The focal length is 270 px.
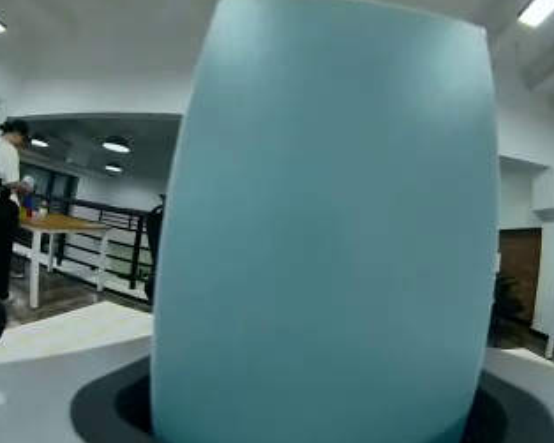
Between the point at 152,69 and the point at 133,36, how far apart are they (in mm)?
755

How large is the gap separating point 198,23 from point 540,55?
4150mm

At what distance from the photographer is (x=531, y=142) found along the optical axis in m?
2.183

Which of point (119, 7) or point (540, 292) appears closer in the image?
point (540, 292)

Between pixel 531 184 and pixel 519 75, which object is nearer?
pixel 519 75

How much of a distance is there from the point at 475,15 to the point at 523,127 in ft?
4.574

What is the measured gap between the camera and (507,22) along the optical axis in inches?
62.12

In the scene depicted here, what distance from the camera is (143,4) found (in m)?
2.742

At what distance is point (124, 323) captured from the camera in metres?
0.576

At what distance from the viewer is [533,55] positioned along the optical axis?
189.6 cm

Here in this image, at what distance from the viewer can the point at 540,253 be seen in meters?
2.433

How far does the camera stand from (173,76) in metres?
2.852

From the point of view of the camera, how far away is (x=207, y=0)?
8.599 feet

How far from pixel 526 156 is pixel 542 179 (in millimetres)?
461

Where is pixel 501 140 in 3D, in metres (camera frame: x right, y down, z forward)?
(2.463, -0.878, 2.264)

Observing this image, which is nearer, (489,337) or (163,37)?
(489,337)

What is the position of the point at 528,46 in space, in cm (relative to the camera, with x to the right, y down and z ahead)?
(271.5, -190.8, 182.0)

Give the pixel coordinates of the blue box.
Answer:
(330, 269)
